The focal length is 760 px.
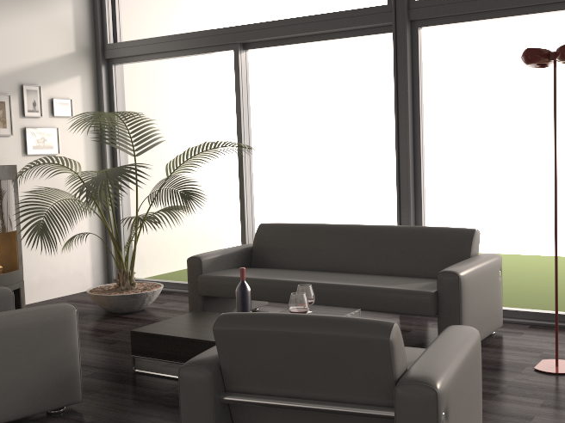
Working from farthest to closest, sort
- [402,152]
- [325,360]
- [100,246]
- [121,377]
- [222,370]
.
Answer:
[100,246] > [402,152] > [121,377] > [222,370] > [325,360]

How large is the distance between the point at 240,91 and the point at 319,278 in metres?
2.22

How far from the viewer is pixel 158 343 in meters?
4.41

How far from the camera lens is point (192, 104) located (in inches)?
340

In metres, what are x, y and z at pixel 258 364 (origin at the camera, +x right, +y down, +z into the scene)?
(-0.08, 0.53, 2.64)

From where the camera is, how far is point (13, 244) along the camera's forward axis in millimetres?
6110

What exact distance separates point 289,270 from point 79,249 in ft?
8.61

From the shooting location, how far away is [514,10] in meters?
5.26

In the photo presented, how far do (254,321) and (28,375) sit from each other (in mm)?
1632

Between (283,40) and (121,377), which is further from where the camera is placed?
(283,40)

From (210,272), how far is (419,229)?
153cm

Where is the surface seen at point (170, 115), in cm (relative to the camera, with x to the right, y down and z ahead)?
(-121, -104, 836)

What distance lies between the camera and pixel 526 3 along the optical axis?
5.16 metres

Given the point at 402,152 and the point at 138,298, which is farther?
the point at 138,298

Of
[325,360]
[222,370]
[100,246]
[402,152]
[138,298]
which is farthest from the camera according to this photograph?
[100,246]

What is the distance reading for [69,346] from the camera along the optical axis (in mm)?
3851

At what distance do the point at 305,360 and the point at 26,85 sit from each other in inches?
200

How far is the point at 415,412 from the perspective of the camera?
237 centimetres

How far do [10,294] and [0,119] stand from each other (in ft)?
8.46

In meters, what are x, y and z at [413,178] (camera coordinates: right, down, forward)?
(1.00, -0.25, 5.77)

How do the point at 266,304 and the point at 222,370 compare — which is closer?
the point at 222,370

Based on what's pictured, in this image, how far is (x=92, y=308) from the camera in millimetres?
6540

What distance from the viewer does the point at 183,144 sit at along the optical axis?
8.52 meters
